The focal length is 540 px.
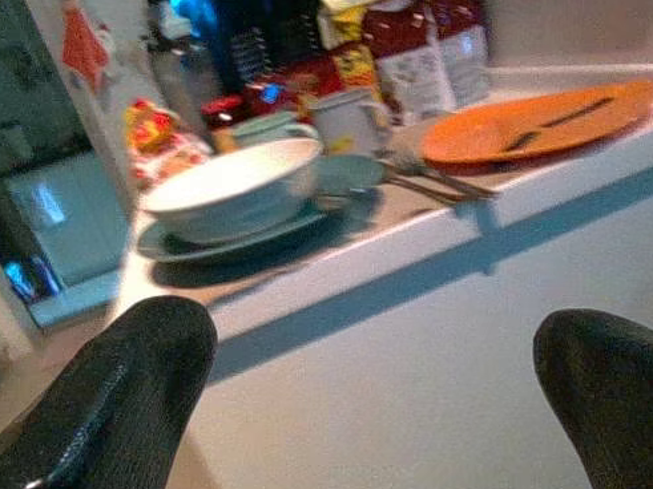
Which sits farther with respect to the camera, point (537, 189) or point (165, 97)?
point (165, 97)

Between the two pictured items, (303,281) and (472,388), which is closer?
(303,281)

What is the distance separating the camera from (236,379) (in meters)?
0.44

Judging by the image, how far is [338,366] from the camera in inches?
18.19

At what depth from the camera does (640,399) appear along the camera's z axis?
0.07m

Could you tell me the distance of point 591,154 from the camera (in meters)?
0.45

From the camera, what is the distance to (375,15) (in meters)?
0.74

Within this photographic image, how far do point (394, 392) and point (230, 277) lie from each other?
0.630 ft

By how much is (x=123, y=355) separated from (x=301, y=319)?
0.36 metres

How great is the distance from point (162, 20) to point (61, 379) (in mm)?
803

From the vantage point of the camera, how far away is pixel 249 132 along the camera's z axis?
0.60 meters

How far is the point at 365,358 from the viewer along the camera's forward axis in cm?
46.7

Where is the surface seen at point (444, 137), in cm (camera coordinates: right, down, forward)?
(12.8, -11.5, 58.9)

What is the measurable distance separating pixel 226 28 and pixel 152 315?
0.87 m

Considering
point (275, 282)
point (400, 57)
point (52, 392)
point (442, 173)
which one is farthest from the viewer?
point (400, 57)

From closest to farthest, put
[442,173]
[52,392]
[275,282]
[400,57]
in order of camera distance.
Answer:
[52,392]
[275,282]
[442,173]
[400,57]

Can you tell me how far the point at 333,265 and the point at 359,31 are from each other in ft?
1.53

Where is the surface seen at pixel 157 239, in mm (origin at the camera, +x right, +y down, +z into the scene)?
(-143, -4, 460)

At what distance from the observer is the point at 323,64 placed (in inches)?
28.90

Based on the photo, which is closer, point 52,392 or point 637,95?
point 52,392

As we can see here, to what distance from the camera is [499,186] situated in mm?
445

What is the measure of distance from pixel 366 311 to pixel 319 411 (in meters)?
0.10

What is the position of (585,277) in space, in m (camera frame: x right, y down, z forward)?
(0.248, 0.031, 0.511)
